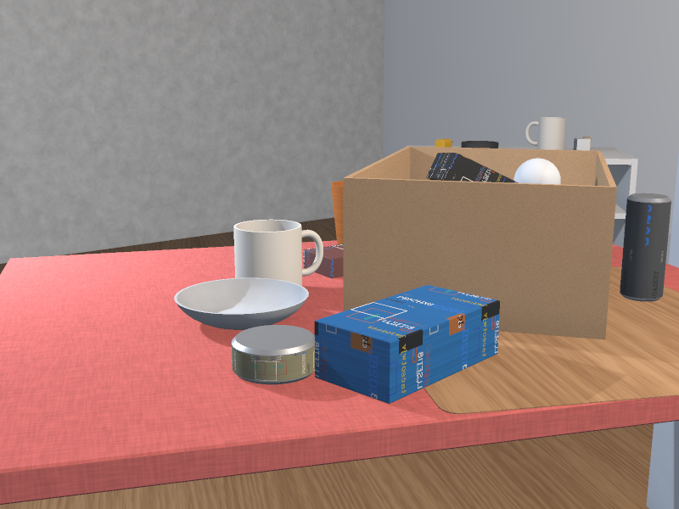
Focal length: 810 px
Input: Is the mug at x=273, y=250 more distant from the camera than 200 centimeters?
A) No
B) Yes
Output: A) No
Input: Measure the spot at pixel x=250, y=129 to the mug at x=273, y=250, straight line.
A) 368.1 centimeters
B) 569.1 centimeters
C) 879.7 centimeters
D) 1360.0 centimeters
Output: A) 368.1 centimeters
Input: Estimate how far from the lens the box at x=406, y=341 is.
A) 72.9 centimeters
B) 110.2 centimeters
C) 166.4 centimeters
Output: A) 72.9 centimeters
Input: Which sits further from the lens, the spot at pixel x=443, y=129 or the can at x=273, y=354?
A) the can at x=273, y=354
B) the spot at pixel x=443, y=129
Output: B) the spot at pixel x=443, y=129
